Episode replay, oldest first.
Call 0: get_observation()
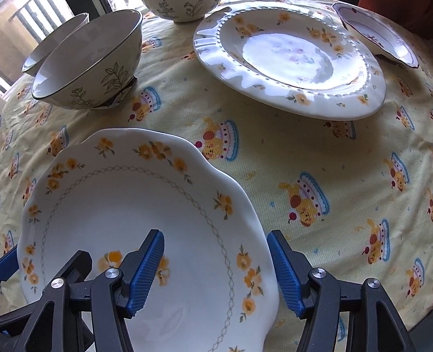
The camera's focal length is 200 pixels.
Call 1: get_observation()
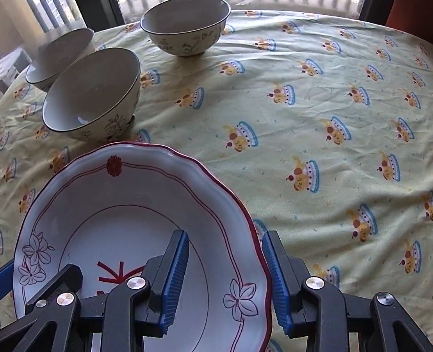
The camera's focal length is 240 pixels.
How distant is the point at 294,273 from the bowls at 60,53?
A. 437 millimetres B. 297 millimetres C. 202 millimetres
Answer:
A. 437 millimetres
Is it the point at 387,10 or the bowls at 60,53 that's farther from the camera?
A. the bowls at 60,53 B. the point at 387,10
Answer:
B. the point at 387,10
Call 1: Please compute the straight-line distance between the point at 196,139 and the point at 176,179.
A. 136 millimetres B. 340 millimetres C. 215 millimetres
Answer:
A. 136 millimetres
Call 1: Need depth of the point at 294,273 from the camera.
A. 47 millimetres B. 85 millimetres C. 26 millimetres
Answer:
B. 85 millimetres
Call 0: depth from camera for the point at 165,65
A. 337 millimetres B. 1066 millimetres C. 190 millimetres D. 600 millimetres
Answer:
C. 190 millimetres
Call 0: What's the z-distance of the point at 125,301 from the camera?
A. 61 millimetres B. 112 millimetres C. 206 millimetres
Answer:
A. 61 millimetres
